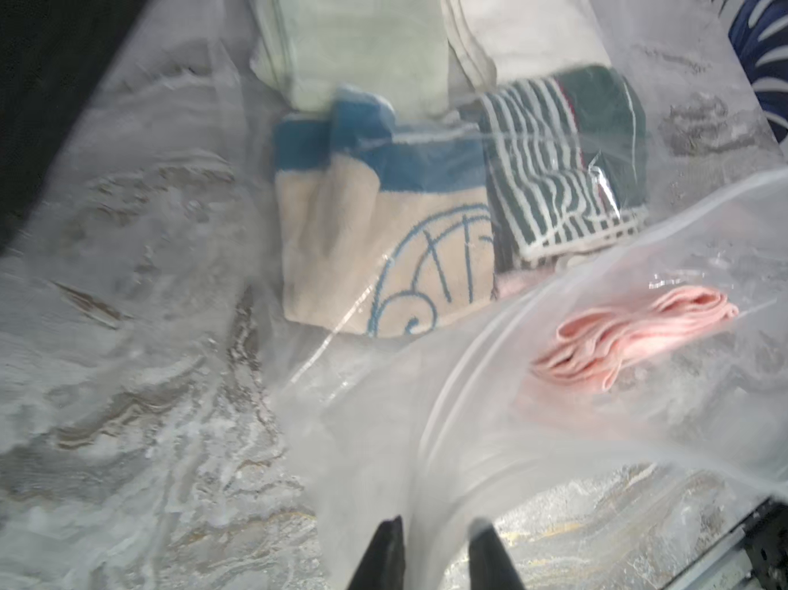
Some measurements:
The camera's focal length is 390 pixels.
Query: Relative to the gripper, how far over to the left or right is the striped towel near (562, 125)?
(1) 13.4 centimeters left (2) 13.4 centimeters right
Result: (2)
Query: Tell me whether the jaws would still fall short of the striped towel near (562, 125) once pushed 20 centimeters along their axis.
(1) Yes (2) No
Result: (1)
